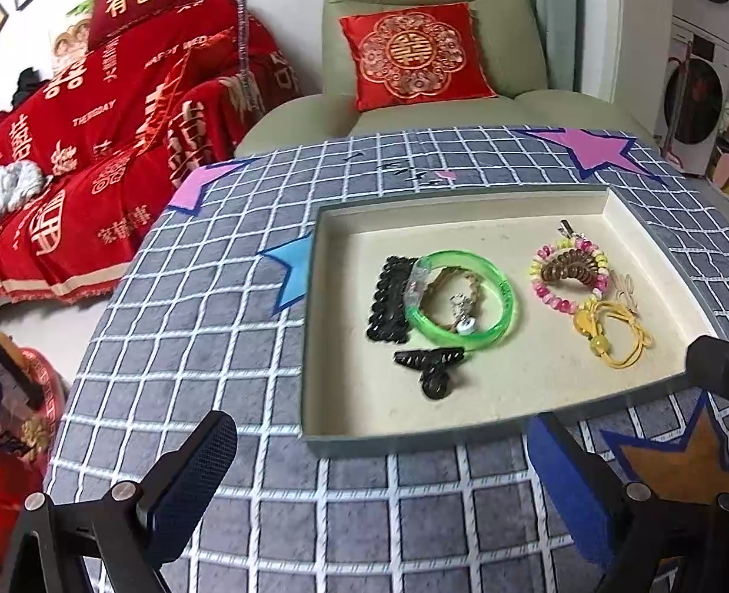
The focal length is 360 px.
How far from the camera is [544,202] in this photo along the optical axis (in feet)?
1.008

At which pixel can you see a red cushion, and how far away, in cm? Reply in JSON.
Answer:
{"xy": [415, 56], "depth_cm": 87.5}

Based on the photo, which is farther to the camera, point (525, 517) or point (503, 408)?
point (503, 408)

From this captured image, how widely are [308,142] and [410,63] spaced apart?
44.9 cm

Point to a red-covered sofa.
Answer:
[82, 143]

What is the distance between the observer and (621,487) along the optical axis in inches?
2.39

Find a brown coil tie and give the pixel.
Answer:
[568, 271]

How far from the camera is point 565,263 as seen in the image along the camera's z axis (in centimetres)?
25.0

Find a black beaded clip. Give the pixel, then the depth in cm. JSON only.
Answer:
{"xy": [386, 297], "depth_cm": 25.8}

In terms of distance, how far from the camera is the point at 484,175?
1.259ft

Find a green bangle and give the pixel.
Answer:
[501, 314]

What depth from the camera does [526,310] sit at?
24.2 cm

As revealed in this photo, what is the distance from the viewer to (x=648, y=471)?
0.147 metres

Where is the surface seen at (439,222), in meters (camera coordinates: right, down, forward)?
(0.068, -0.068, 0.323)

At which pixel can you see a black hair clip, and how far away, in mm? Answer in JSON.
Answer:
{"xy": [431, 365], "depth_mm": 210}

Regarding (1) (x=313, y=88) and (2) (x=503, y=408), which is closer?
(2) (x=503, y=408)

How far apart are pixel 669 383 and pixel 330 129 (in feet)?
2.640

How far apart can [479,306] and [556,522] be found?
15.5 centimetres

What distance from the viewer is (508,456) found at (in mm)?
177

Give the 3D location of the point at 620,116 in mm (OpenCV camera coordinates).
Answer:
(608, -444, 636)

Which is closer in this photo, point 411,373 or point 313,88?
point 411,373

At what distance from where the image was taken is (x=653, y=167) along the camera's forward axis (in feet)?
1.275

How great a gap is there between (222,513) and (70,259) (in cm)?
134.8
